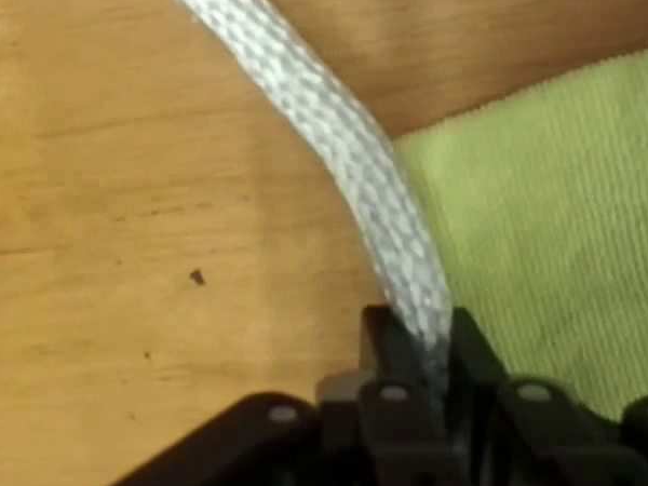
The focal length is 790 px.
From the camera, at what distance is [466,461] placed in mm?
149

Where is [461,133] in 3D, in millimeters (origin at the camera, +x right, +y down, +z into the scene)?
(31, -25, 184)

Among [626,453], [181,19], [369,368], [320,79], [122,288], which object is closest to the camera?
[626,453]

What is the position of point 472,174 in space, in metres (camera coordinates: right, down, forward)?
(0.034, -0.016, 0.186)

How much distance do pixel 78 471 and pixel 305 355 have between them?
3.17 inches

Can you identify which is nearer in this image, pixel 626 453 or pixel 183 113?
pixel 626 453

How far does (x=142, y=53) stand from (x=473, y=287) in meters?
0.099

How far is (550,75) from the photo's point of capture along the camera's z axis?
180 millimetres

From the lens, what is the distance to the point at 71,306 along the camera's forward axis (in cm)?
21.6

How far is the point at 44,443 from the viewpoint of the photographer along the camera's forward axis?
229mm

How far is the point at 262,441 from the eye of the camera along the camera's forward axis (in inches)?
4.43

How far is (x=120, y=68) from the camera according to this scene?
0.196m

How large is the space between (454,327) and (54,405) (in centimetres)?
12.6

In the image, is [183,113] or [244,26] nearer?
[244,26]

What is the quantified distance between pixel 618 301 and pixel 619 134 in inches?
1.55

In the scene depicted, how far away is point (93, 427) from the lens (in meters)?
0.224

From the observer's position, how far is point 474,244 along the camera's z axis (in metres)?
0.190

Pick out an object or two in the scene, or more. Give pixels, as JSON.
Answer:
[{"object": "rope", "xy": [283, 64]}]
